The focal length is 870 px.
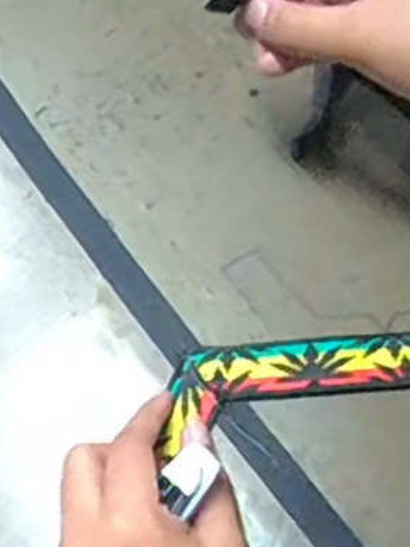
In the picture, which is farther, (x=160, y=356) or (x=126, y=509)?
(x=160, y=356)

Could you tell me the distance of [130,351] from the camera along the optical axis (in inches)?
15.86

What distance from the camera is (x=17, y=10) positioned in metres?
0.48

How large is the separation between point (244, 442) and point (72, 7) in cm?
25.7

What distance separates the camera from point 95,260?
0.42 meters

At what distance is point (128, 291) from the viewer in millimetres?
414

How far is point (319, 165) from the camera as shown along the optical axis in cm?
43.9

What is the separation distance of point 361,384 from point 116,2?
0.25m

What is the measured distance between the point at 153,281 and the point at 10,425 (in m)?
0.09

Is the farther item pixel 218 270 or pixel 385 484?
pixel 218 270

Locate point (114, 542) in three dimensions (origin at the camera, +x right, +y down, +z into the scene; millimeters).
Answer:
(-33, 97, 311)

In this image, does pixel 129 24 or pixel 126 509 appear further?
pixel 129 24

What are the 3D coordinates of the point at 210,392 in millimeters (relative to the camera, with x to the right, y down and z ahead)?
(3, 54, 388)

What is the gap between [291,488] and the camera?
14.65 inches

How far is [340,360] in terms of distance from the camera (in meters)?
0.39

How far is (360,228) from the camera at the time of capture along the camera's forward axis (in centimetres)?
42.4

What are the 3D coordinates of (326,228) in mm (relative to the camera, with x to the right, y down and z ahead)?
(60, -22, 426)

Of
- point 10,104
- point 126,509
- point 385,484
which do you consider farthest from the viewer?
point 10,104

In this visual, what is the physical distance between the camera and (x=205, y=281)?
0.41 m

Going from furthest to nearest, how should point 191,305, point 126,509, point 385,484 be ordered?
point 191,305, point 385,484, point 126,509

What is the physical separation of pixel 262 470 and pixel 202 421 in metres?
0.03

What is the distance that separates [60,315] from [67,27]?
0.543 feet

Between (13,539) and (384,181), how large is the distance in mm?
242
